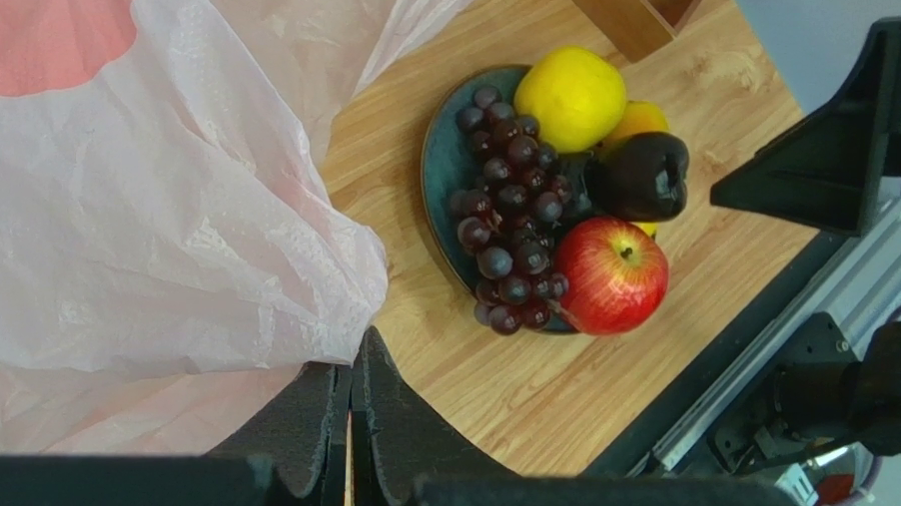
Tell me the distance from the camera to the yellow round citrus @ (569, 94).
The yellow round citrus @ (569, 94) appears at a camera distance of 44.9 centimeters.
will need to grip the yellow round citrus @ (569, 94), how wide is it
The yellow round citrus @ (569, 94) has a width of 6.6 centimeters.
